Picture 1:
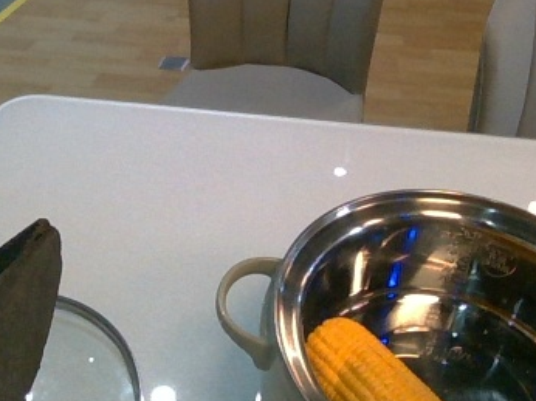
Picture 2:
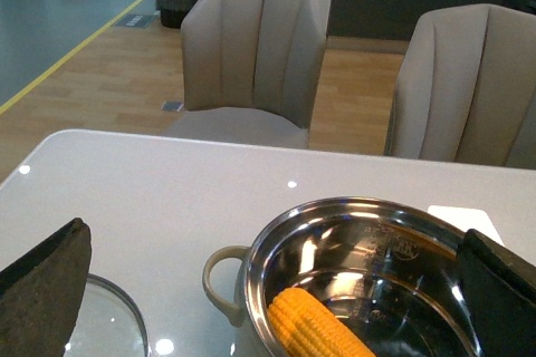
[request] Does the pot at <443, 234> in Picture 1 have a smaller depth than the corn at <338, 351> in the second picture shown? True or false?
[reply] False
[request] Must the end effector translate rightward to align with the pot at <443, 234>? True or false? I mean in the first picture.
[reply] True
